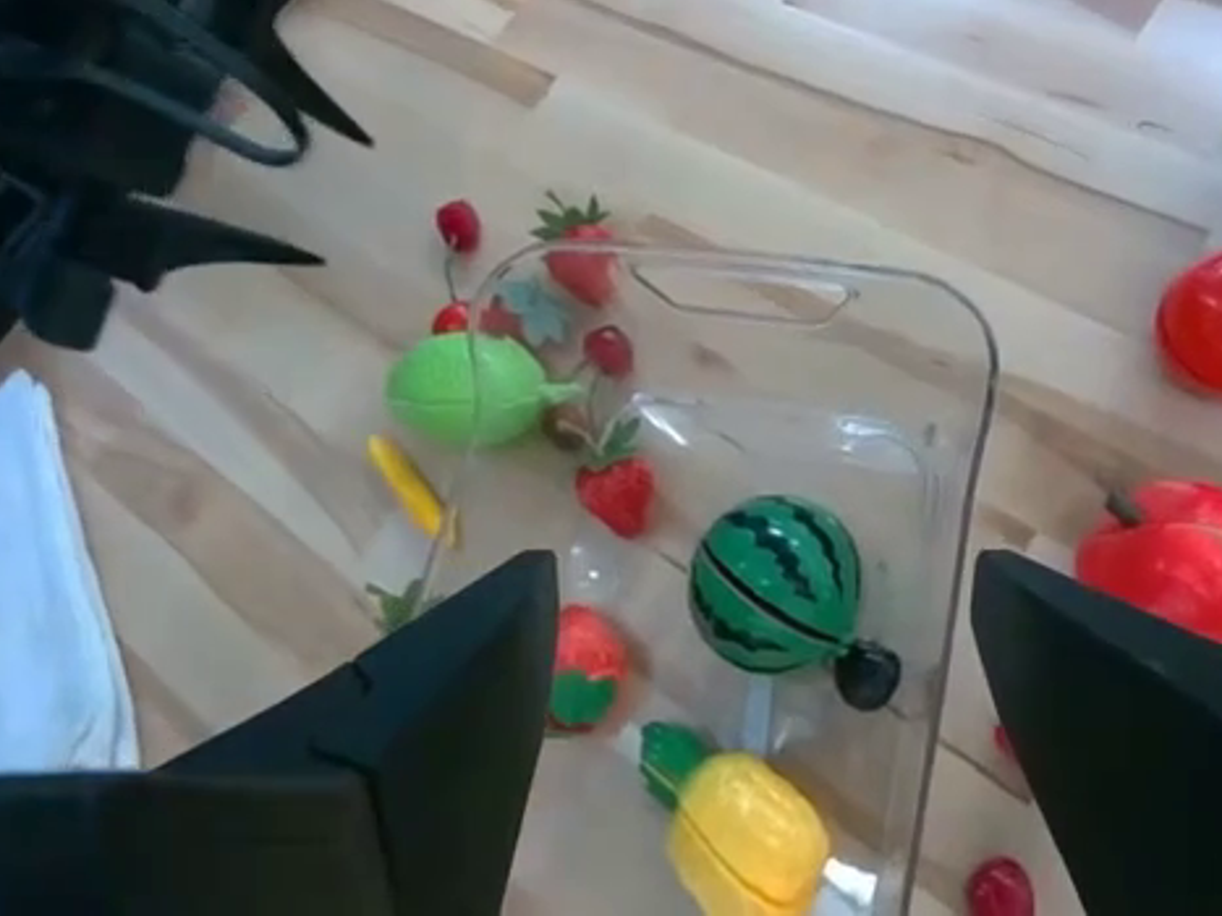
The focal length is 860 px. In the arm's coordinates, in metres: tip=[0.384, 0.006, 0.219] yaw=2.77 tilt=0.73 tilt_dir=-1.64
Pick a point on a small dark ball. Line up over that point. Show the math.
Small dark ball: at (864, 668)
Going straight down, the gripper lands at: (895, 685)
Gap right in the image ~ -0.010 m
Gap up in the image ~ 0.006 m
Image right, in the arm's axes = (cos(yaw), sin(yaw)) = (cos(2.77), sin(2.77)) = (-0.932, 0.363)
Image up, in the arm's axes = (-sin(yaw), cos(yaw)) = (-0.363, -0.932)
Move = gap right * image right + gap up * image up = -0.010 * (-0.932, 0.363) + 0.006 * (-0.363, -0.932) = (0.007, -0.009) m
Target = tip + move = (0.384, 0.006) + (0.007, -0.009) = (0.391, -0.003) m
Length of the move = sqrt(0.007**2 + (-0.009)**2) = 0.011 m
Lined up to begin with (within 0.02 m)? 0.011 < 0.02, so yes
